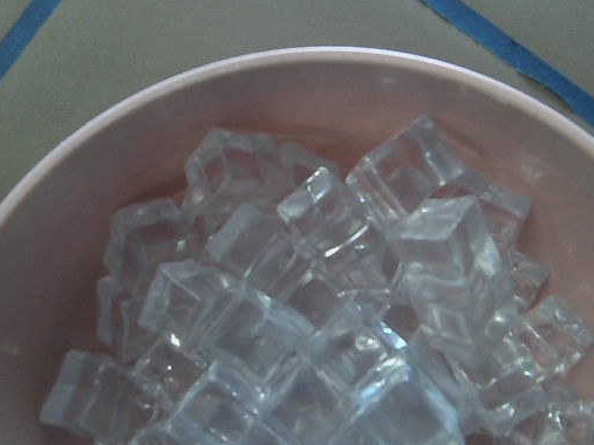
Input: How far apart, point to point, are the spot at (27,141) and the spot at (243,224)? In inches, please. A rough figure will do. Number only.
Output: 5
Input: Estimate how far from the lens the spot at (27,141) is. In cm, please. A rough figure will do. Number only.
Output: 23
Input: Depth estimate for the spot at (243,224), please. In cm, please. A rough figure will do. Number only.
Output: 17
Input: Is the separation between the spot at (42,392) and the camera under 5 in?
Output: no
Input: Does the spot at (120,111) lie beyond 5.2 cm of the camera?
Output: yes
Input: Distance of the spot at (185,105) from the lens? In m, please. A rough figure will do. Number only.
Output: 0.14
